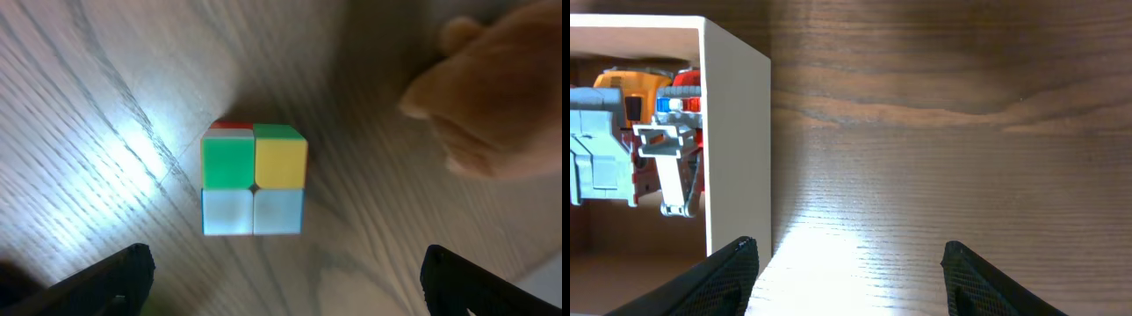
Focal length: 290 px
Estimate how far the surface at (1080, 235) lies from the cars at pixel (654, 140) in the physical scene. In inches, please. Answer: 13
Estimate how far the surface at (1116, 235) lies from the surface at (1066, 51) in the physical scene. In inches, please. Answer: 6
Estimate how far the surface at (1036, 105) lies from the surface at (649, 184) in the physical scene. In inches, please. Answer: 12
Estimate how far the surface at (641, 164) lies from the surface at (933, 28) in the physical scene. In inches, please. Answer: 10
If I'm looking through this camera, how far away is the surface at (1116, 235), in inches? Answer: 10
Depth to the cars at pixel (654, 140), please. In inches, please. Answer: 7
